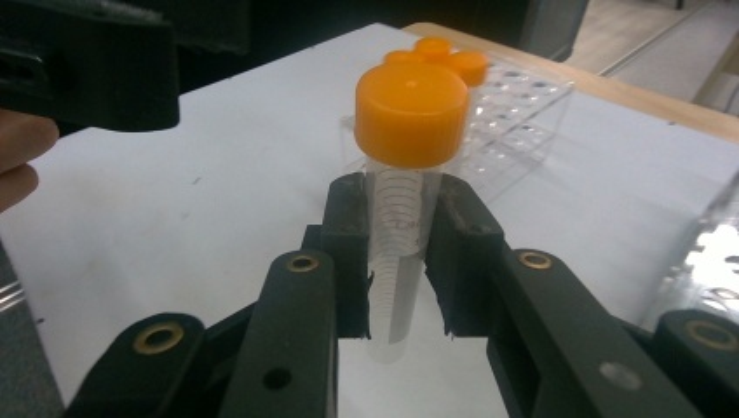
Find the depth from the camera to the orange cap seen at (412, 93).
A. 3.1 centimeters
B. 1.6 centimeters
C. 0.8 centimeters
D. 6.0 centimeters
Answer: D
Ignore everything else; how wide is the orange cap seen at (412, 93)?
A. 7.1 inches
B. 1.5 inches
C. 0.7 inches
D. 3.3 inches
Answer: C
